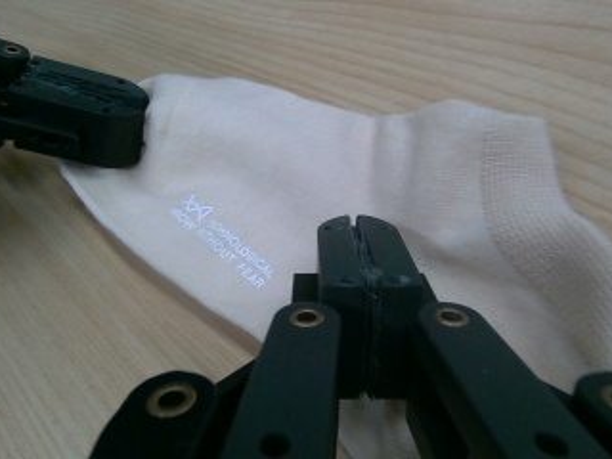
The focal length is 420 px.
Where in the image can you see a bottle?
I can't tell, because I don't see any bottle.
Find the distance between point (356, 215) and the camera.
about 103 mm
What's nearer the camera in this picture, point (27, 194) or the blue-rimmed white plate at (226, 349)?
I'd need a view that shows the blue-rimmed white plate, and this one doesn't.
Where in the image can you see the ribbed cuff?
(528, 201)
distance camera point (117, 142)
about 147 mm
